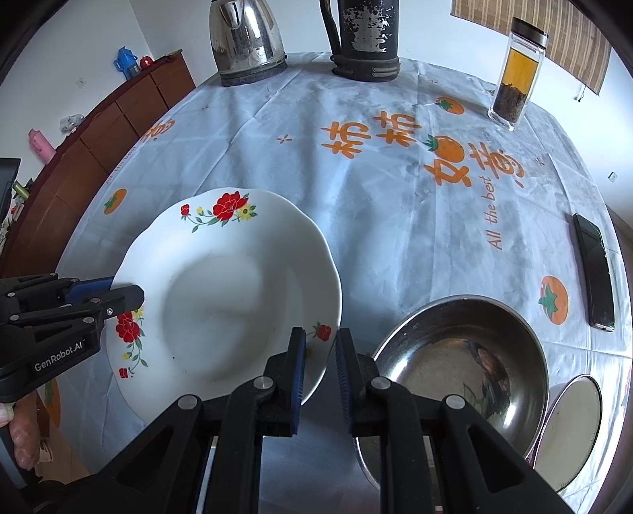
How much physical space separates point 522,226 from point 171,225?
0.344 m

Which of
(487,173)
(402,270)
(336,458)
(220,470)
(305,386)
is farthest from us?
(487,173)

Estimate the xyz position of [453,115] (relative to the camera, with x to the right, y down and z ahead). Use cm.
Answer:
(21.8, -23.2, 30.4)

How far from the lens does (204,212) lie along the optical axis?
0.571ft

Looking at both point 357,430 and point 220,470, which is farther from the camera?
point 357,430

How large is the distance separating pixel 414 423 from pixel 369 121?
1.113 feet

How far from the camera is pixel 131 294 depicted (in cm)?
14.2

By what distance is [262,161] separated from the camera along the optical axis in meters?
0.275

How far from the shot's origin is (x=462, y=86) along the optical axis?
0.367m

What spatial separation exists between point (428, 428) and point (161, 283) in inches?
7.66

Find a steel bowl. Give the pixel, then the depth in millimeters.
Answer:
(460,356), 131 millimeters

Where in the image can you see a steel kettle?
(247, 39)

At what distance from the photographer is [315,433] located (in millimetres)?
143

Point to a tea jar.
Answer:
[516,71]

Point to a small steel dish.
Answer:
(572, 420)

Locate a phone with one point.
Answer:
(594, 272)

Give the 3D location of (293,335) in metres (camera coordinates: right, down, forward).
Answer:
(-0.011, 0.036, 0.109)

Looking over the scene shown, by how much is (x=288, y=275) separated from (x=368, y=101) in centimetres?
32.3

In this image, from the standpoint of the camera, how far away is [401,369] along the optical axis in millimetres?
135

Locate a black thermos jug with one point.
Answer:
(365,39)

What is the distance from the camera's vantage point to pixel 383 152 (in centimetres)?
26.4

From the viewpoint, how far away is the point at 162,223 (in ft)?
0.547

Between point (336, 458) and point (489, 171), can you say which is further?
point (489, 171)
